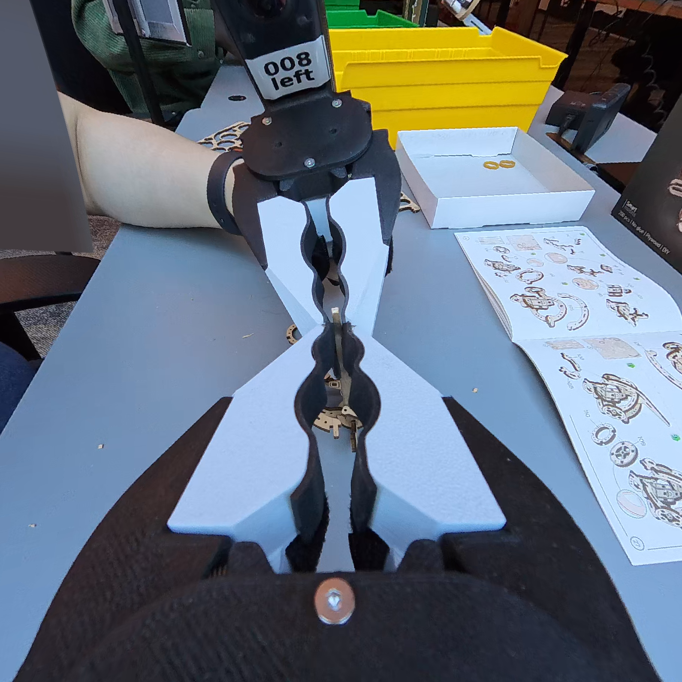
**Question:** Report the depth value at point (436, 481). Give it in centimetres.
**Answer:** Maybe 7.0 centimetres.

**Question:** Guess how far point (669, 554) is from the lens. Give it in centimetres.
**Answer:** Around 16.9 centimetres.

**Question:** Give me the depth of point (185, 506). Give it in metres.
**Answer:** 0.065 metres from the camera.

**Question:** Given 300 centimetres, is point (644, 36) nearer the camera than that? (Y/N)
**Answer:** Y.

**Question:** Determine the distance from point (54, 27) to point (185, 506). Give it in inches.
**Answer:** I'd say 55.5 inches.

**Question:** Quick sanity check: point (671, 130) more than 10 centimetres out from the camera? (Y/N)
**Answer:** Y.

